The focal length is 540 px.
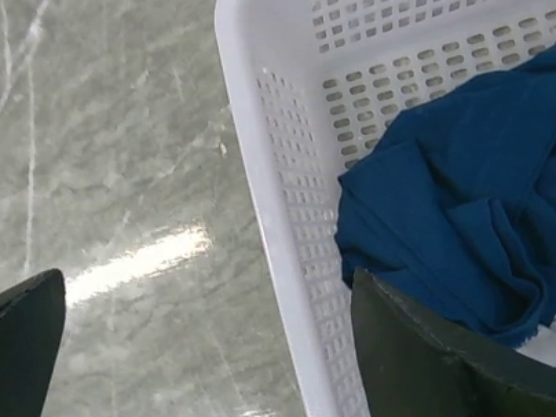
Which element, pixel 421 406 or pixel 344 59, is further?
pixel 344 59

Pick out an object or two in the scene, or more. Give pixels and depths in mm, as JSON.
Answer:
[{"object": "basket", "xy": [270, 124], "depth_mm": 288}]

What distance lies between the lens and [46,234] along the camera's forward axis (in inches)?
15.72

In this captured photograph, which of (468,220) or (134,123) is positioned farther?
(134,123)

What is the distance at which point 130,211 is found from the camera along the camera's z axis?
391 millimetres

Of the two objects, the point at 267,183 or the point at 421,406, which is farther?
the point at 267,183

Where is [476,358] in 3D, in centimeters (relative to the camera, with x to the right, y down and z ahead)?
(3.1, 2.4, 8.9)

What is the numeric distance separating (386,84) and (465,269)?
5.48 inches

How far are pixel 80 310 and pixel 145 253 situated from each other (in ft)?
0.218

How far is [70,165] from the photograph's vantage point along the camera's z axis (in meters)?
0.401

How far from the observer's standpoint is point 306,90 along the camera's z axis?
36.7 cm

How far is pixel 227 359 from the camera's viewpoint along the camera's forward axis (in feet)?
1.223

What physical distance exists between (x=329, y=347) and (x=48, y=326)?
17.3 centimetres

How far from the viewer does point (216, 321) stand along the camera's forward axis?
1.232 ft

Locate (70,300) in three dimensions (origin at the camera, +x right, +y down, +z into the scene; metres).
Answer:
(-0.155, 0.069, 0.392)

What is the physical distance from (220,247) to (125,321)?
0.090 meters

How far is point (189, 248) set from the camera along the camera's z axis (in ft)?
1.255

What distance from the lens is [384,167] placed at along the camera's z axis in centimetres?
32.7
